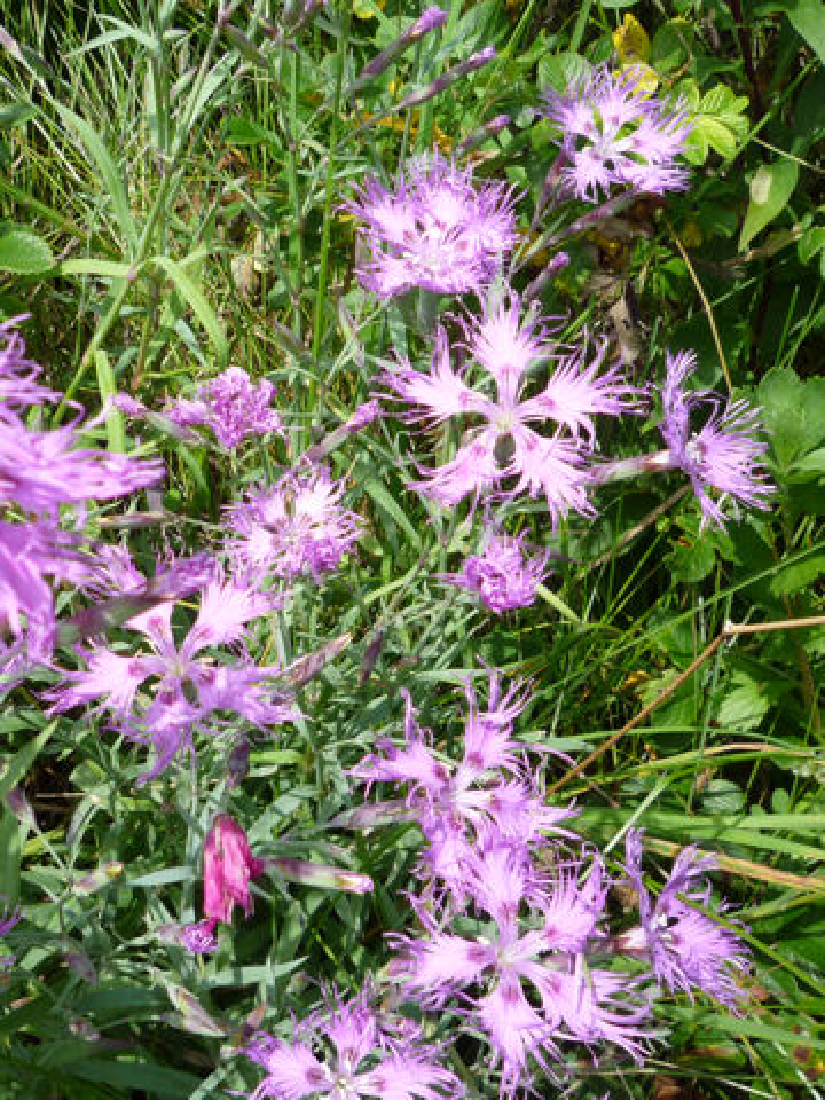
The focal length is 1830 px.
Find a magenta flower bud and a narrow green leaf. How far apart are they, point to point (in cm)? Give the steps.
Magenta flower bud: at (228, 869), depth ≈ 32.0 cm
Narrow green leaf: at (106, 175), depth ≈ 41.7 cm
Gap in the image plane ≈ 14.6 cm
Depth gap = 41.7 - 32.0 = 9.7 cm
Straight-line distance = √(gap in the image plane² + depth gap²) = √(14.6² + 9.7²) = 17.5 cm
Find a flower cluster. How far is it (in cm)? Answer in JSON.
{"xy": [535, 908], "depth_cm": 35.1}
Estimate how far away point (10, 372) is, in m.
0.27
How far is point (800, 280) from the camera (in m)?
0.48
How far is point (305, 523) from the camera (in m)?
0.37
